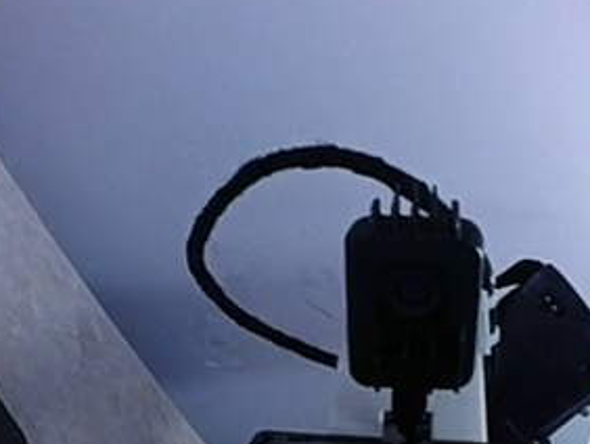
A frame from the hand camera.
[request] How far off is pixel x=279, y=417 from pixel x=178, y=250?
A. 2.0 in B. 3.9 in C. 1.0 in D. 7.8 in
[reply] D
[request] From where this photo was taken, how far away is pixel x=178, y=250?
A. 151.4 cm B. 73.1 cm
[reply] B
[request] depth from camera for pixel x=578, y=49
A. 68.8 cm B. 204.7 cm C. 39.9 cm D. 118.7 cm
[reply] A
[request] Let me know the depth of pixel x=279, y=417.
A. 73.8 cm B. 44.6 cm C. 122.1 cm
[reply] A
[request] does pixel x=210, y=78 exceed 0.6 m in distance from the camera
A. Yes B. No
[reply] A
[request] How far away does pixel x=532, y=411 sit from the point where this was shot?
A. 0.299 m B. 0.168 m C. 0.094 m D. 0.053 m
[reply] A
